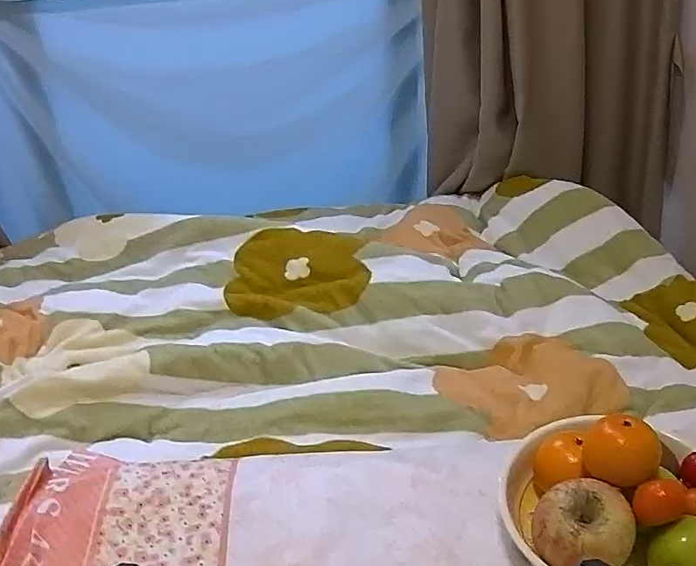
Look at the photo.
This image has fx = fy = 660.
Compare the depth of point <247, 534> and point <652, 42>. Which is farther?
point <652, 42>
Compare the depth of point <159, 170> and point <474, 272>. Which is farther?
point <159, 170>
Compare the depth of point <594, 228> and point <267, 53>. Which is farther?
point <267, 53>
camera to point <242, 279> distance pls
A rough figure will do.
around 1.2 metres
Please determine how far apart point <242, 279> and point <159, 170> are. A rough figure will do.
around 0.6 metres
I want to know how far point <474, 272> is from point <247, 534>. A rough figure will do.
around 0.8 metres
